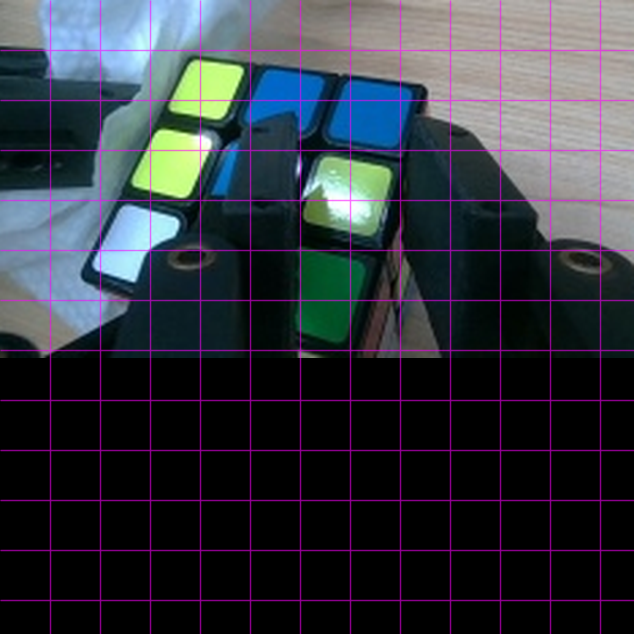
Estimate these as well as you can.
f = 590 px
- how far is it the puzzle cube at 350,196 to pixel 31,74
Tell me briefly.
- Looks like 7.6 cm.
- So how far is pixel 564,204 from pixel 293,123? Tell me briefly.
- About 9.6 cm, straight-line.
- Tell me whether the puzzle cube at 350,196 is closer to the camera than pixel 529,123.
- yes
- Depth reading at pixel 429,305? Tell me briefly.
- About 8.8 cm from the camera.
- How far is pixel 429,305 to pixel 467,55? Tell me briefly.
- I get 12.1 cm.
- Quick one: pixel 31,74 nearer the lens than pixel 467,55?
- yes
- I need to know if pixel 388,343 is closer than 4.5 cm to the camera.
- no
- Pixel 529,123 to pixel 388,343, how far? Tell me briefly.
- It comes to 9.2 cm.
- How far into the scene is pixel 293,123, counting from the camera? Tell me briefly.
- About 9.7 cm.
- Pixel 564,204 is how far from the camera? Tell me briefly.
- That's 16.1 cm.
